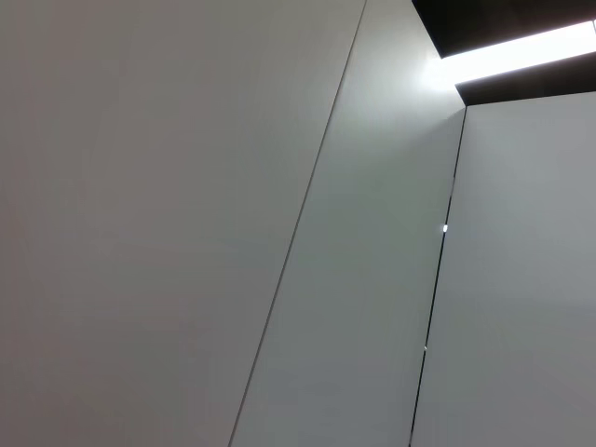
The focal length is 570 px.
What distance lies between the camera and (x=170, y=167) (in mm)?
519

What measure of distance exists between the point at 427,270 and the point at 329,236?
329 millimetres

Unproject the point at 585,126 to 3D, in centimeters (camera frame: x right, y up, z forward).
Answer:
(50.7, 17.3, 99.1)

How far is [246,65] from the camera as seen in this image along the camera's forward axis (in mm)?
607

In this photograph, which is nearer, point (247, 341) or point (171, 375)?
point (171, 375)

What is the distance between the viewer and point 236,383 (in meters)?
0.582

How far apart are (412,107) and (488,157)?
0.228 m

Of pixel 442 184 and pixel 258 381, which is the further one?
pixel 442 184

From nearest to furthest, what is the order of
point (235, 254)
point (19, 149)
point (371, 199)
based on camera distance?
point (19, 149), point (235, 254), point (371, 199)

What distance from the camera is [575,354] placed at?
82.9 cm

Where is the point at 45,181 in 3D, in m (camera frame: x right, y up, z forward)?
(-0.184, 0.034, 0.426)

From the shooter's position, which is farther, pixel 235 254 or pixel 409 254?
pixel 409 254

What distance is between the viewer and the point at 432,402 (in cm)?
92.5

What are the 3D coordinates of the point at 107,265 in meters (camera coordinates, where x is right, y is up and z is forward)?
(-0.150, -0.032, 0.464)

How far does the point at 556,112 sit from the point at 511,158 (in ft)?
0.371

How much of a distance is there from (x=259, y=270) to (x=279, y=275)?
0.037 metres

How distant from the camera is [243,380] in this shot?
591mm

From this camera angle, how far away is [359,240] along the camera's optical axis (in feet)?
2.619

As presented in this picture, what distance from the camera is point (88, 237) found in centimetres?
45.1

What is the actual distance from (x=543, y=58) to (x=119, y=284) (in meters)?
2.442

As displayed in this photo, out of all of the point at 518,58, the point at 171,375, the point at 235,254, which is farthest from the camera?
the point at 518,58

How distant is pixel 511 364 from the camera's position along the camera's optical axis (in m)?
0.877

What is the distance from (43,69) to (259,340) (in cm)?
33.9
